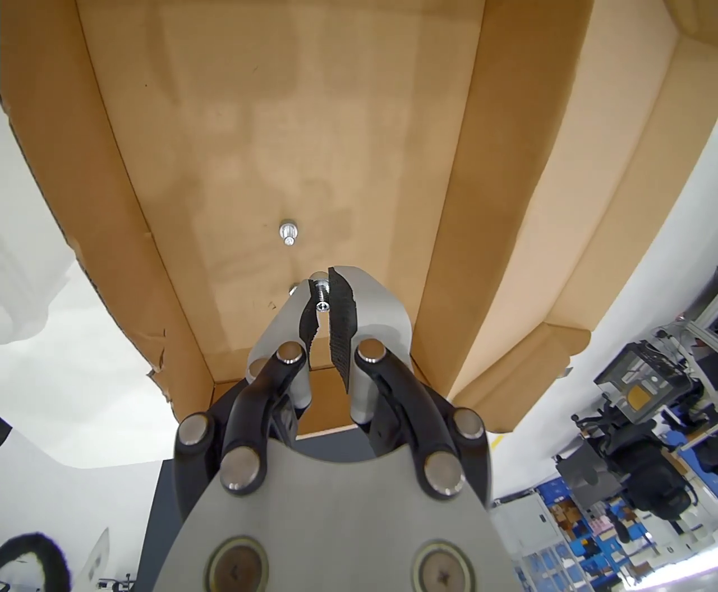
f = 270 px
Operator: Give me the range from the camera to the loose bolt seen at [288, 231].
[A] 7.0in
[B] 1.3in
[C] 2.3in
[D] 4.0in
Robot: A
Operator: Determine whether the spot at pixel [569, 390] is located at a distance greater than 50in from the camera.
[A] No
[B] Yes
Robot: B
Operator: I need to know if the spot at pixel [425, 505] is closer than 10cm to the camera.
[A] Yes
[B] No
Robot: A
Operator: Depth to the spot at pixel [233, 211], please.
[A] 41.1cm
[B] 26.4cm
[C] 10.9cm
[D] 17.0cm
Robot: D
